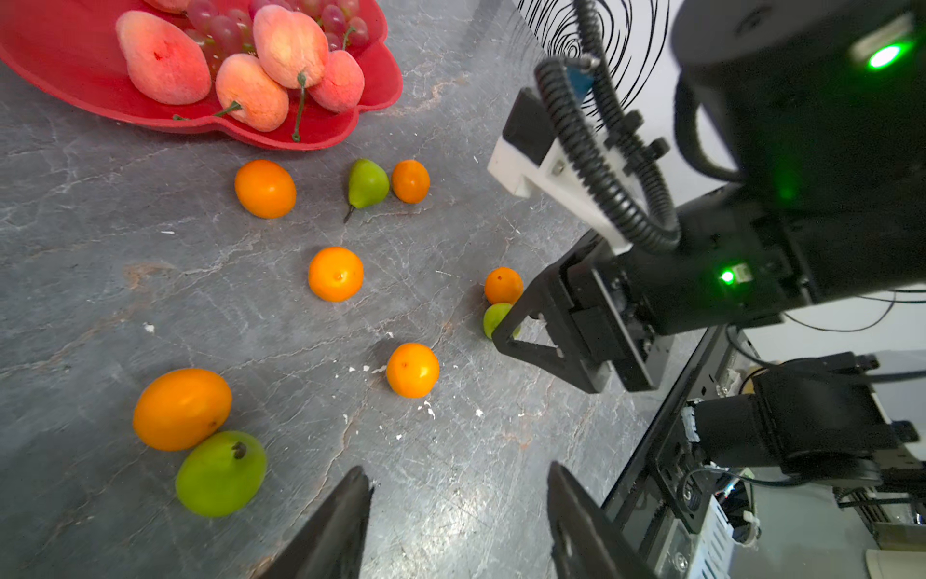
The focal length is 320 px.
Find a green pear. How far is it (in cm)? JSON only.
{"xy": [220, 473], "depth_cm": 13.0}
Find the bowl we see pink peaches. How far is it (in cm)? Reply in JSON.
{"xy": [163, 57], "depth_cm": 18.3}
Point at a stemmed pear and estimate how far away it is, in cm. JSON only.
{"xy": [367, 183], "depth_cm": 23.7}
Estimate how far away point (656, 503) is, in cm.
29.7
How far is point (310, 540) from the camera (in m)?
0.065
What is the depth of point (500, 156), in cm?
17.4
